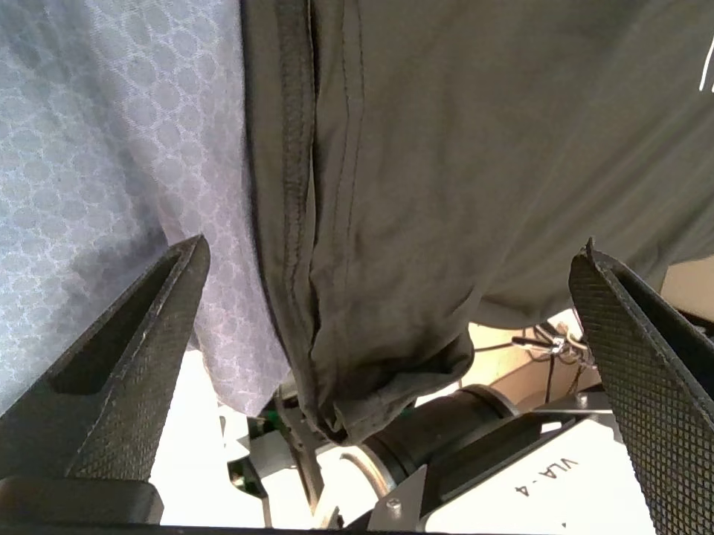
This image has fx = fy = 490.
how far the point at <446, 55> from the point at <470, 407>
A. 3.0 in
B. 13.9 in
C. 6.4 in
B.

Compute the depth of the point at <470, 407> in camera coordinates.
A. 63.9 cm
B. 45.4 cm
B.

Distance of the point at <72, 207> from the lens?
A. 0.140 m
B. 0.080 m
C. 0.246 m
A.

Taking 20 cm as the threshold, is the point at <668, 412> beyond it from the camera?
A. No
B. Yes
A.

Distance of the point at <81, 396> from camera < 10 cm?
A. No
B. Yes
B.

